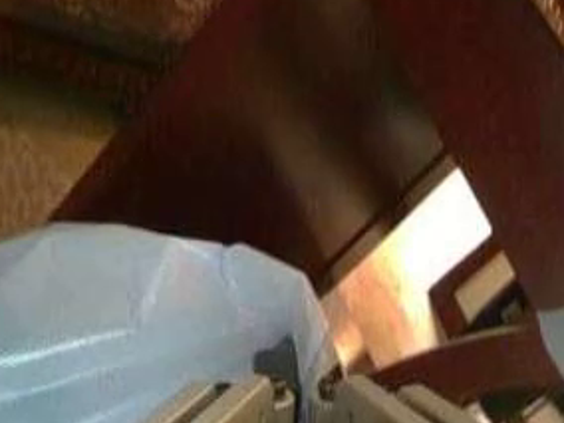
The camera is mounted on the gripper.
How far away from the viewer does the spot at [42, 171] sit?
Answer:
1184 millimeters
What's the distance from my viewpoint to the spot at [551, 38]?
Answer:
564 millimeters
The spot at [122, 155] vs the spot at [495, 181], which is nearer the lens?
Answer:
the spot at [495, 181]
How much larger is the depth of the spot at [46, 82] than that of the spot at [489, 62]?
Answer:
722 millimeters
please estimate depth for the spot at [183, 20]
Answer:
1161 millimeters
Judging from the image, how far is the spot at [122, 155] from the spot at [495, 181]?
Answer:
432 millimeters
